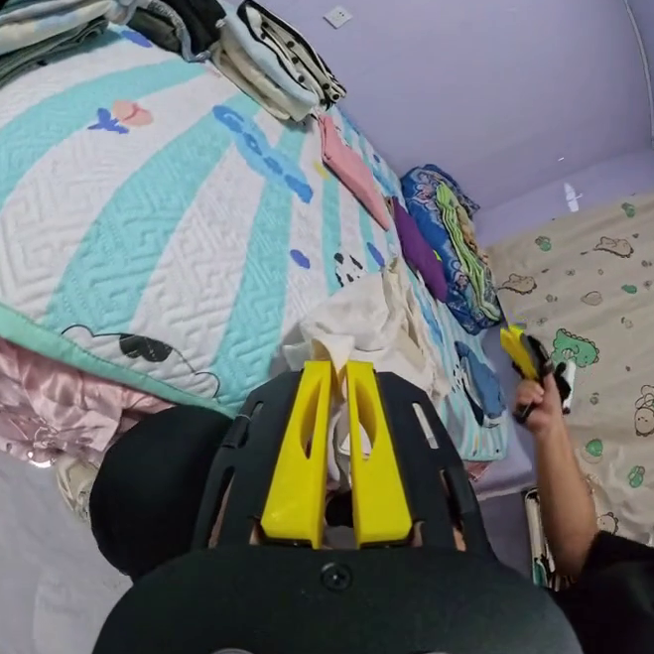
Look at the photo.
**Question:** Identify whichever of the surface at (290, 224) and the surface at (182, 283) lies farther from the camera.
**Answer:** surface at (290, 224)

**Question:** From where this photo was taken, how far away is the surface at (402, 244)? Measure in metres.
**Answer:** 1.21

**Question:** If you measured straight from the surface at (290, 224) to the surface at (402, 244) with a ruler, what would you get? Measure in metres.
**Answer:** 0.81

**Question:** Between the surface at (539, 170) and the surface at (365, 123), how far is it? Measure in metres.
**Answer:** 1.70

